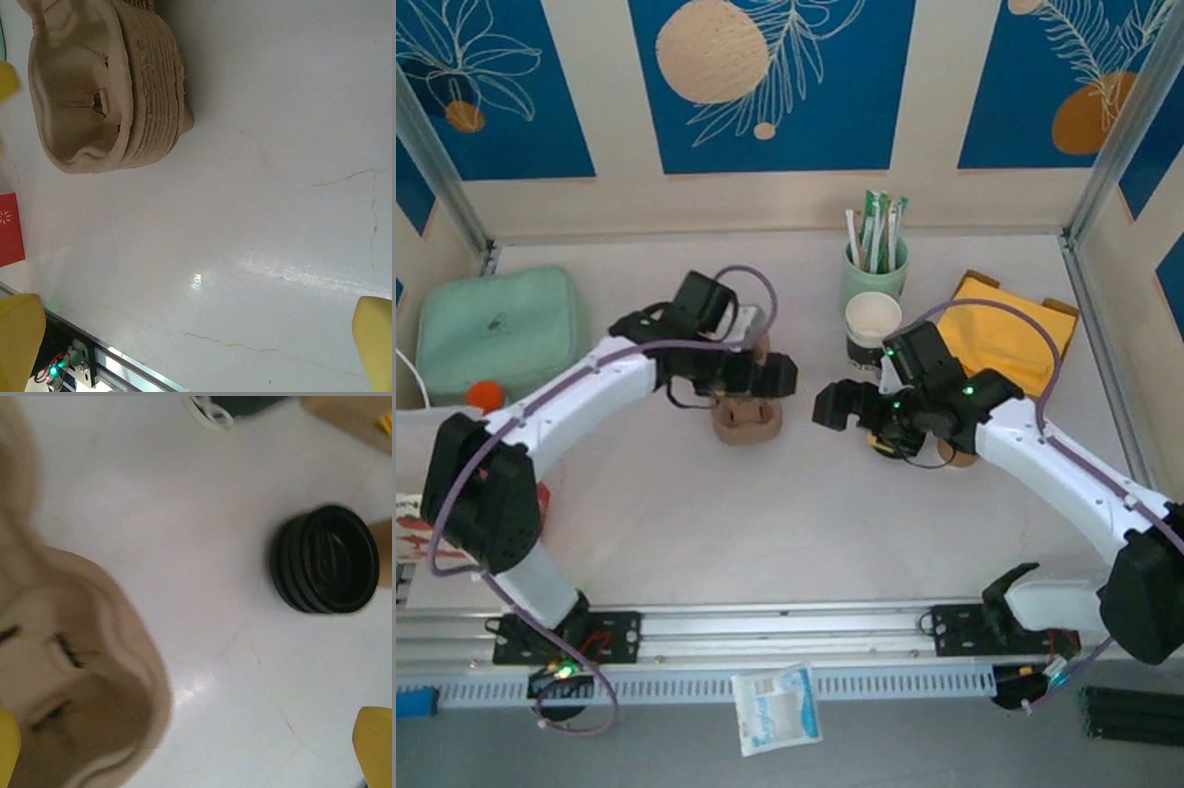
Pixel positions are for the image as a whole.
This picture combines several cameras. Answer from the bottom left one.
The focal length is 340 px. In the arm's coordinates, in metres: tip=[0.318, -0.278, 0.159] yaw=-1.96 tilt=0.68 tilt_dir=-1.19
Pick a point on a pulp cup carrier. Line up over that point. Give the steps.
Pulp cup carrier: at (34, 652)
Spot straight below the gripper: (105, 675)
Error right in the image ~ -0.029 m
Error up in the image ~ 0.011 m
Image right, in the arm's axes = (cos(yaw), sin(yaw)) = (cos(-1.96), sin(-1.96)) = (-0.379, -0.925)
Image up, in the arm's axes = (-sin(yaw), cos(yaw)) = (0.925, -0.379)
Move = error right * image right + error up * image up = -0.029 * (-0.379, -0.925) + 0.011 * (0.925, -0.379) = (0.021, 0.023) m
Goal = tip + move = (0.318, -0.278) + (0.021, 0.023) = (0.339, -0.255) m
Length of the move = sqrt(0.021**2 + 0.023**2) = 0.031 m
Lined up before moving (within 0.02 m)? 0.031 >= 0.02, so no
